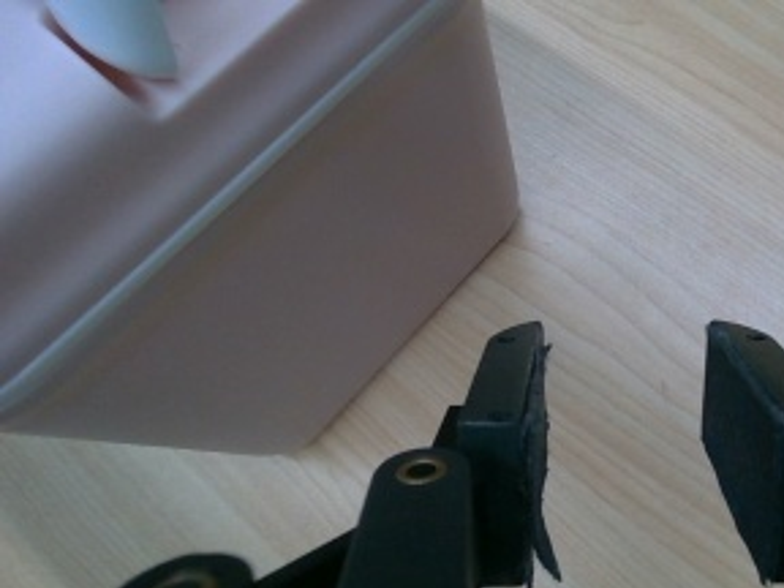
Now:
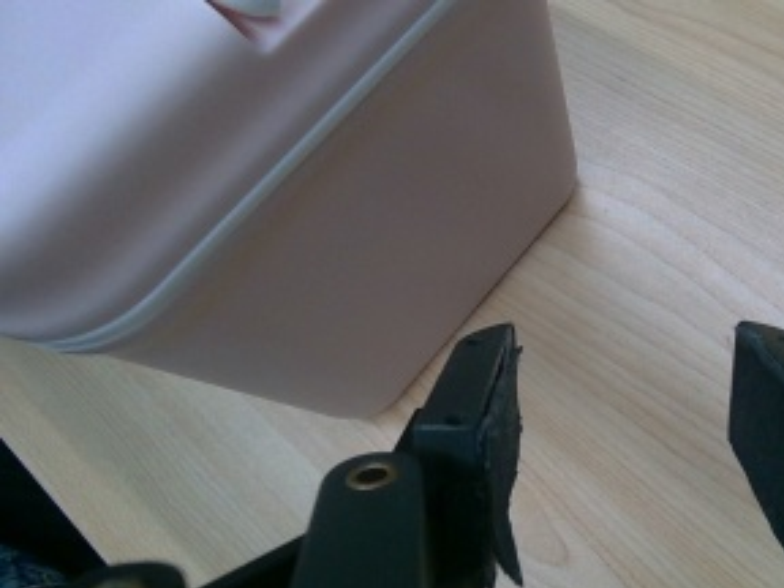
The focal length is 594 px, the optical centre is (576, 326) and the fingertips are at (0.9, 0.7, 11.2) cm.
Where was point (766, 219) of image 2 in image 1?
[706, 262]
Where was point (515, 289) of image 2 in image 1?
[450, 322]
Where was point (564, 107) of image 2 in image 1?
[507, 139]
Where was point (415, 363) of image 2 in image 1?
[340, 397]
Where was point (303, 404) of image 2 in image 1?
[220, 446]
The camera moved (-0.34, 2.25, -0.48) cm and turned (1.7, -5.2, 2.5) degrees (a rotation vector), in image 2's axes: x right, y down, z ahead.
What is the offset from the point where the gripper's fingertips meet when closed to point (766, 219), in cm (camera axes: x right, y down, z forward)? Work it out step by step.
Same point in image 1: (706, 262)
Lens distortion: small
Corrected for the turn = (706, 262) rotated by (-1.7, 5.2, -2.5) degrees = (761, 272)
Disparity in y = 272 - 219 = 53 px
Pixels from centre = 272 - 326 = -54 px
Depth = (focal length * move down - pixels from centre * move ahead) / disparity = (594 * 2.25 - (-54) * (-0.48)) / 53 = (1336.5 - 25.92) / 53 = 1310.58 / 53 = 24.7 cm
Right of the camera = (x - centre x) * depth / focal length = (766 - 576) * 24.7 / 594 = 7.9 cm
Down from the camera = (y - centre y) * depth / focal length = (219 - 326) * 24.7 / 594 = -4.4 cm
From the fingertips = (right, down, depth) - fingertips = (7.9, -4.4, 24.7) - (0.9, 0.7, 11.2) = (7.0, -5.1, 13.5) cm
If I closed now, would that point be between the fingertips? no
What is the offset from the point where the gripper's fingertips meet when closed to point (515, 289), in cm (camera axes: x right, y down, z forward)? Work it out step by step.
Same point in image 1: (450, 322)
Lens distortion: small
Corrected for the turn = (450, 322) rotated by (-1.7, 5.2, -2.5) degrees = (506, 344)
Disparity in y = 344 - 289 = 55 px
Pixels from centre = 344 - 326 = 18 px
Depth = (focal length * move down - pixels from centre * move ahead) / disparity = (594 * 2.25 - 18 * (-0.48)) / 55 = (1336.5 - (-8.64)) / 55 = 1345.14 / 55 = 24.5 cm
Right of the camera = (x - centre x) * depth / focal length = (515 - 576) * 24.5 / 594 = -2.5 cm
Down from the camera = (y - centre y) * depth / focal length = (289 - 326) * 24.5 / 594 = -1.5 cm
From the fingertips = (right, down, depth) - fingertips = (-2.5, -1.5, 24.5) - (0.9, 0.7, 11.2) = (-3.4, -2.2, 13.3) cm
If I closed now, would that point be between the fingertips? no
